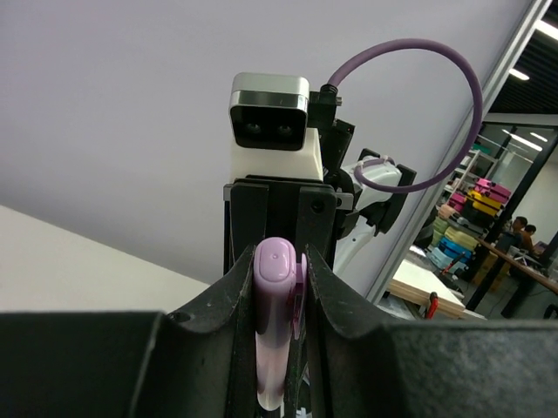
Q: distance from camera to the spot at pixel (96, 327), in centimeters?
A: 3.5
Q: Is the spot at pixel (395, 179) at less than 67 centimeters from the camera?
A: Yep
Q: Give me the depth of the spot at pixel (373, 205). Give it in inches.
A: 21.7
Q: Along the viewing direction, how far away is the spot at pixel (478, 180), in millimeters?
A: 4746
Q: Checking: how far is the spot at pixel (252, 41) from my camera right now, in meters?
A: 0.701
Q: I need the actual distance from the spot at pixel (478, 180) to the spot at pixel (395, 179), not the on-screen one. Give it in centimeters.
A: 495.3
